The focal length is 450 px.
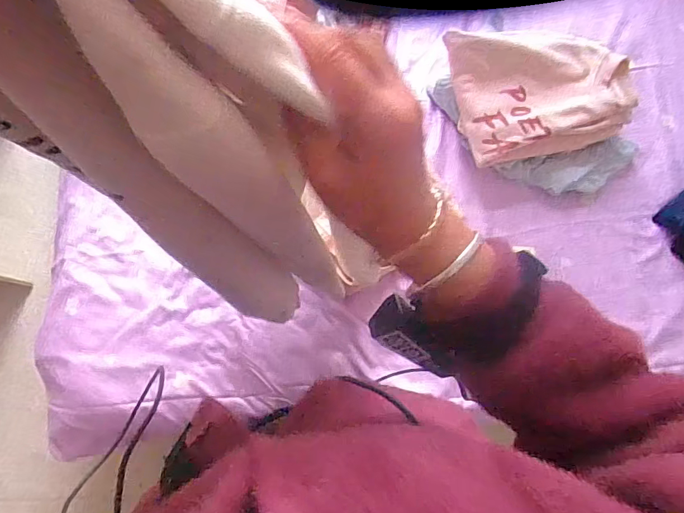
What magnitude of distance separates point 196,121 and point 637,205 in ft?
3.139

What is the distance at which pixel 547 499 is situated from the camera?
0.608ft

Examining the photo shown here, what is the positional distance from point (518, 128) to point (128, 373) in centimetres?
81.0

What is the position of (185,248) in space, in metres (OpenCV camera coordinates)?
(-0.131, -0.007, 0.376)

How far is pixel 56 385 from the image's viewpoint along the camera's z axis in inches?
32.18

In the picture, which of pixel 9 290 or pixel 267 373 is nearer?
pixel 267 373

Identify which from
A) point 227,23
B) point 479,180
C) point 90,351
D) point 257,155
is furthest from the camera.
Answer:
point 479,180

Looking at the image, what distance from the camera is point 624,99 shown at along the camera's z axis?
80.9cm

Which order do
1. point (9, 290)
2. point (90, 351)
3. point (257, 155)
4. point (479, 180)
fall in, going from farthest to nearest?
point (9, 290) > point (479, 180) > point (90, 351) > point (257, 155)

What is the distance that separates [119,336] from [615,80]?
1004mm

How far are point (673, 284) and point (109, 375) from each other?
102.1 cm

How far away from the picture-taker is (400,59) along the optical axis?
3.193 feet

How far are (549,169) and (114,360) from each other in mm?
861

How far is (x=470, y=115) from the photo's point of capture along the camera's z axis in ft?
2.672

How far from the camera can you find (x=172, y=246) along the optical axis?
1.220 ft

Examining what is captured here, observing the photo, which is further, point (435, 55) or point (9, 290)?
point (9, 290)

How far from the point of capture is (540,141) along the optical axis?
80.3 centimetres

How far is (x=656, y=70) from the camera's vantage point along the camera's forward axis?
928mm

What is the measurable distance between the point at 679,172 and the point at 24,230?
1755 mm

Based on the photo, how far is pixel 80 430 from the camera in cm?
76.7

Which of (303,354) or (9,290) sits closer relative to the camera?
(303,354)

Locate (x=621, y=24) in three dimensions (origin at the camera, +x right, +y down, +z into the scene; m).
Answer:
(0.587, -0.488, 0.939)

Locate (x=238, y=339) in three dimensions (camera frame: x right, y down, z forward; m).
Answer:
(-0.182, 0.146, 0.785)
